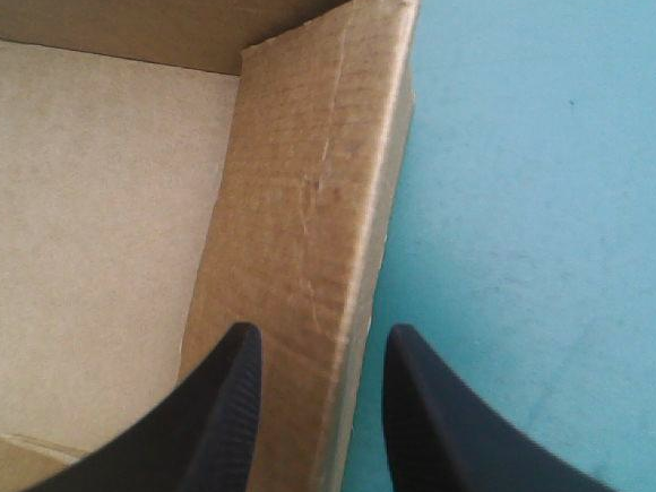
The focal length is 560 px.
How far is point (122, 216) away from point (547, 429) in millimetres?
198

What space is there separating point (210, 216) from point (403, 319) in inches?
3.67

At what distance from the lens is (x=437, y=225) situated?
0.772ft

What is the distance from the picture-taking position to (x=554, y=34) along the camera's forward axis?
23.3 centimetres

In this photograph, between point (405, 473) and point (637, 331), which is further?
point (637, 331)

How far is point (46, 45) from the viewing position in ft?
0.833

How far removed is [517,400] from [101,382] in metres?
0.175

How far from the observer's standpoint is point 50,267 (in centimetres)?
25.2

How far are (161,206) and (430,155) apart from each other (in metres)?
0.120

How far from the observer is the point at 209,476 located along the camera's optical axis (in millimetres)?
75

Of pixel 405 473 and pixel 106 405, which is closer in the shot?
pixel 405 473

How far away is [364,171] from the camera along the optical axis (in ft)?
0.402

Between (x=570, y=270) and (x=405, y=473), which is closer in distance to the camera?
(x=405, y=473)

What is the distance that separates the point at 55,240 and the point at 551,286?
0.214 meters

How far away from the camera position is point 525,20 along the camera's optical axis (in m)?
0.235

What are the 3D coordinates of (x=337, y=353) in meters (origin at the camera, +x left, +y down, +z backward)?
(-0.002, 0.023, -0.120)

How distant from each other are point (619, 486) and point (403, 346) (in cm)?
16.6

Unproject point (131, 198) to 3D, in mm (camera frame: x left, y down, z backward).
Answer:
(88, -21, -249)

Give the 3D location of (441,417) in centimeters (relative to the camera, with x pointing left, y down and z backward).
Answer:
(-1.7, 2.5, -8.4)

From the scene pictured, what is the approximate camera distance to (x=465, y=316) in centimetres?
23.2

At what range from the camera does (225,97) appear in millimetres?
246
